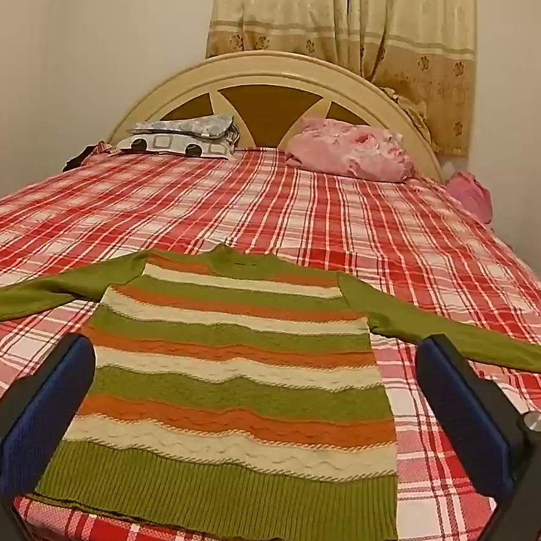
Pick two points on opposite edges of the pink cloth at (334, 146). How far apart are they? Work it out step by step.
Real span ≈ 55.9 cm
Opposite edges: (289, 140), (410, 158)
Span in the image = sqrt((410 - 289)^2 + (158 - 140)^2) = 122 px
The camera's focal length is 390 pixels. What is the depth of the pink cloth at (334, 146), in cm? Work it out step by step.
Depth = focal length * real span / span in the image = 390 * 55.9 / 122 = 178.7 cm
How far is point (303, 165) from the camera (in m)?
1.66
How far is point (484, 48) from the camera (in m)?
1.75
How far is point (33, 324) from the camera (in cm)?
50.1
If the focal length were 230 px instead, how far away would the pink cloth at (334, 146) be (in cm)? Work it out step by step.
Depth = focal length * real span / span in the image = 230 * 55.9 / 122 = 105.4 cm
